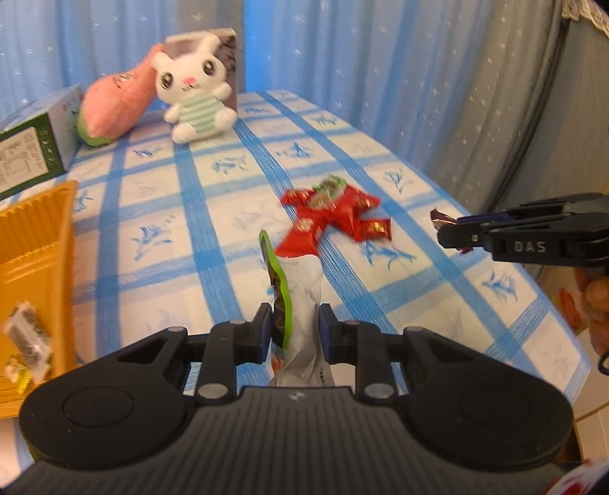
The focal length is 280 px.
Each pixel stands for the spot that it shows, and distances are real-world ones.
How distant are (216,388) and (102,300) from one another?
0.796 feet

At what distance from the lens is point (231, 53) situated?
0.439 m

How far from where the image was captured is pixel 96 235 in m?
0.286

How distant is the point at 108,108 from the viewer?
39.0cm

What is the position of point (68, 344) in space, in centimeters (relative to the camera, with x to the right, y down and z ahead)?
(-18.2, 8.3, 16.0)

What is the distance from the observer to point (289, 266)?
155 mm

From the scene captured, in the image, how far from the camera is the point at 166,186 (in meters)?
0.358

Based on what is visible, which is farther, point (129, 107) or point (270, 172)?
point (129, 107)

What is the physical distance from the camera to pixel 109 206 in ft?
1.060

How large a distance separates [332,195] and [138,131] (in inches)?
17.12

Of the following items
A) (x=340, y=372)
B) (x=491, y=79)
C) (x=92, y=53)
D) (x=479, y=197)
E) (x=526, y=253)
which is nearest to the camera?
(x=526, y=253)

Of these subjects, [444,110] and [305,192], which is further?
[444,110]

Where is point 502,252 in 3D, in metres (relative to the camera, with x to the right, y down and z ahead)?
(0.121, 0.007, 0.136)

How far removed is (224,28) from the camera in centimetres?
53.6

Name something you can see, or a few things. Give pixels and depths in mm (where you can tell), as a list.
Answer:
- green box (27, 160)
- pink plush (113, 106): 397 mm
- table (437, 304): 255 mm
- plush rabbit (194, 102): 408 mm
- orange basket (38, 243)

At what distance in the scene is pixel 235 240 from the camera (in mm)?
301

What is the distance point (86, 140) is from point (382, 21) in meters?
0.773

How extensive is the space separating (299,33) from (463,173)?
2.906 ft
